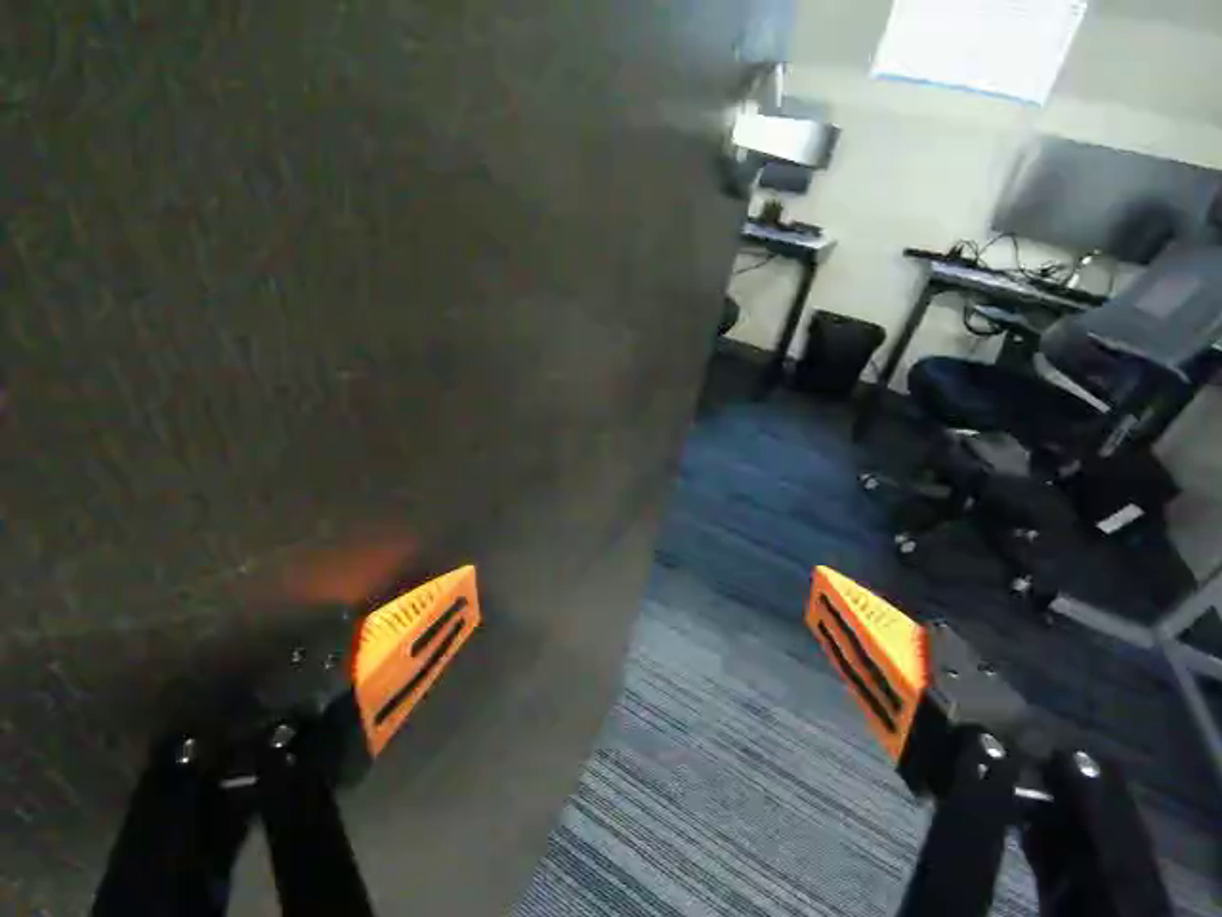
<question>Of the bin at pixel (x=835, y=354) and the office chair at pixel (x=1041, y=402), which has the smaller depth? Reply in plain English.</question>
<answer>Comparing the bin at pixel (x=835, y=354) and the office chair at pixel (x=1041, y=402), the smaller distance from the camera belongs to the office chair.</answer>
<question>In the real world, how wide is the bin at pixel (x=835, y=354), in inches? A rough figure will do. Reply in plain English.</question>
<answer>For the bin at pixel (x=835, y=354), the width is 13 in.</answer>
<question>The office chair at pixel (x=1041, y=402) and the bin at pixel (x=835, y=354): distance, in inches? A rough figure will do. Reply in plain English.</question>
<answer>The segment joining the office chair at pixel (x=1041, y=402) and the bin at pixel (x=835, y=354) has a length of 46 in.</answer>
